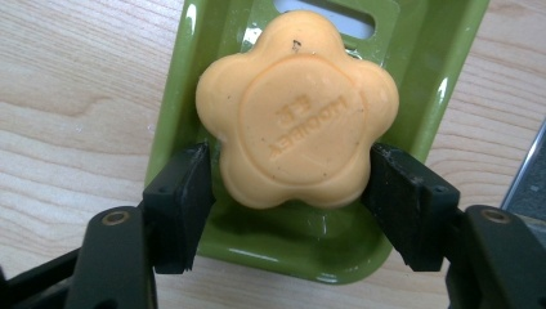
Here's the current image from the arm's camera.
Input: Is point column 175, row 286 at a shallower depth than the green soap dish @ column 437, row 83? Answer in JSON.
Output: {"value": false}
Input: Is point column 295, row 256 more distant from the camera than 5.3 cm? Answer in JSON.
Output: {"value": true}
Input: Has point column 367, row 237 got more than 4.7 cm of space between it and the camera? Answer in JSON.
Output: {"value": true}
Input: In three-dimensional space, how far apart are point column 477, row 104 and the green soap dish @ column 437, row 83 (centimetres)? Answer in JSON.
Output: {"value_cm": 5.2}
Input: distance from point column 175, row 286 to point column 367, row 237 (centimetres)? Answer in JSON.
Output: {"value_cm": 10.0}
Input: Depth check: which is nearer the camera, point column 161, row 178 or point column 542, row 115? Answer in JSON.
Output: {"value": "point column 161, row 178"}
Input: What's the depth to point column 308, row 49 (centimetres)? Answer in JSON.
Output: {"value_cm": 7.2}
